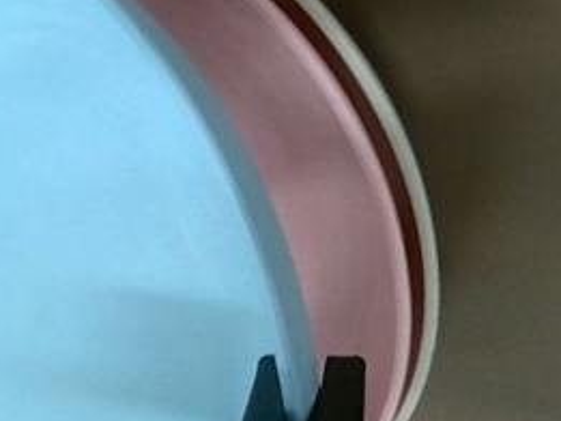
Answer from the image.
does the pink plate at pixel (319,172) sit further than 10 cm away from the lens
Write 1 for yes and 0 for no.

1

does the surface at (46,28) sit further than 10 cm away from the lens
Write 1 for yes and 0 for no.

1

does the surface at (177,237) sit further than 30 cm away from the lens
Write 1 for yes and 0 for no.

0

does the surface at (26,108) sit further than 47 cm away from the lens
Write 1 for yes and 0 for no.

0

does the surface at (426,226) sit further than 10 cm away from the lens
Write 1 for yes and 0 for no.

1

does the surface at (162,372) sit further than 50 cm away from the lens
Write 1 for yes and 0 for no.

0

